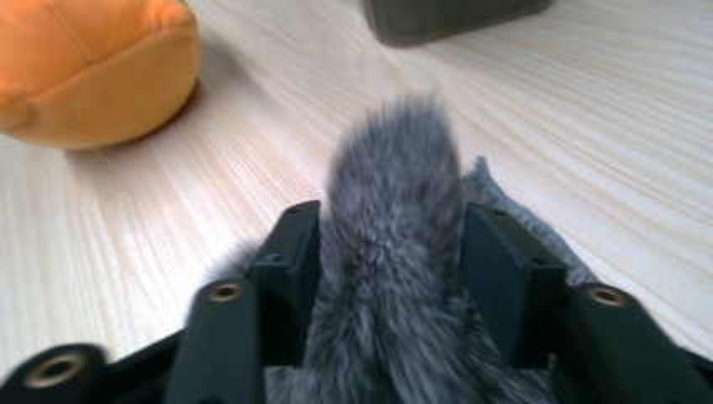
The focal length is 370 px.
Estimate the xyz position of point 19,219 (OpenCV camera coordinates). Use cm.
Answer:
(-19.4, 1.0, 20.9)

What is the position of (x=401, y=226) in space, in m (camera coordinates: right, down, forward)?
(0.012, 0.007, 0.102)

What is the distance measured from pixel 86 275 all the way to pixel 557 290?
0.20 metres

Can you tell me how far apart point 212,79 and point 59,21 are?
0.10 m

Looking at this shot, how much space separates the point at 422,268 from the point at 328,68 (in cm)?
18.3

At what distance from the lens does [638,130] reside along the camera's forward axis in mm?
173

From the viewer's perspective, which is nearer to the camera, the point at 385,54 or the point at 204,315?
the point at 204,315

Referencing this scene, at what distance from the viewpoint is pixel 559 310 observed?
68mm

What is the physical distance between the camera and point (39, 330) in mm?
166

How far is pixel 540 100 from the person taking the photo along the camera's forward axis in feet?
0.64

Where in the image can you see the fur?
(396, 169)

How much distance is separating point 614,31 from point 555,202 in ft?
0.44

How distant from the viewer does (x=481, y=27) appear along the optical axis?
0.24 m

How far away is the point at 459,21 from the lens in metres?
0.23

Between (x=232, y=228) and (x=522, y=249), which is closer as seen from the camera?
(x=522, y=249)

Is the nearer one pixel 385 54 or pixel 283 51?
pixel 385 54

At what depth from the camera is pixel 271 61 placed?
0.840ft

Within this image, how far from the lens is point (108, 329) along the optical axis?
161 millimetres
